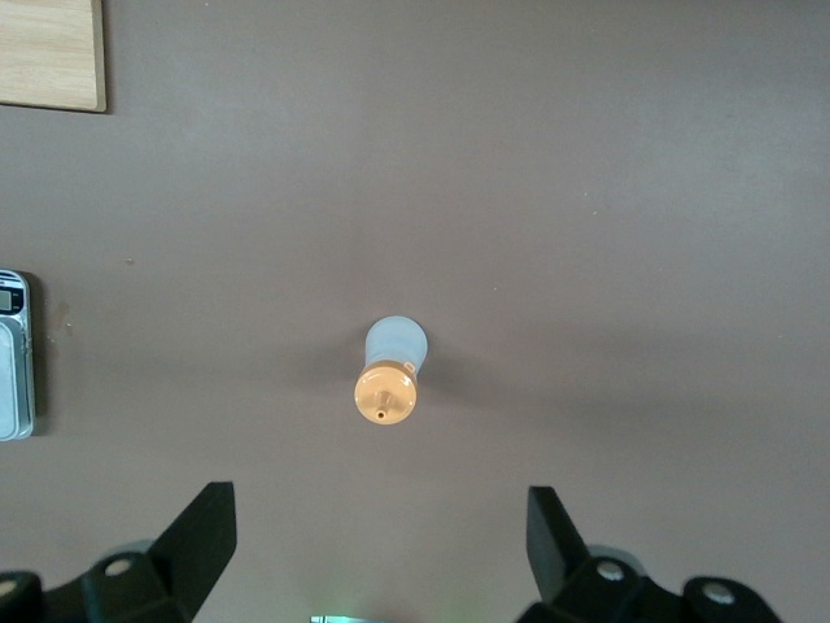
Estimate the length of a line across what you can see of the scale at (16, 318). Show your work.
Actual span ≈ 19.1 cm
Opposite edges: (17, 274), (17, 438)
Apparent span = 438 − 274 = 164 px
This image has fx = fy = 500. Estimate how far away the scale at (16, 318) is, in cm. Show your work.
Distance = focal length × actual span ÷ apparent span = 500 × 19.1 ÷ 164 = 58.2 cm
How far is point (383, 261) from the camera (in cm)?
55.9
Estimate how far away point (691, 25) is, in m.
0.502
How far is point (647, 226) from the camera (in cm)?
54.6
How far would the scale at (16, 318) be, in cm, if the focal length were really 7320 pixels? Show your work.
Distance = focal length × actual span ÷ apparent span = 7320 × 19.1 ÷ 164 = 852.5 cm
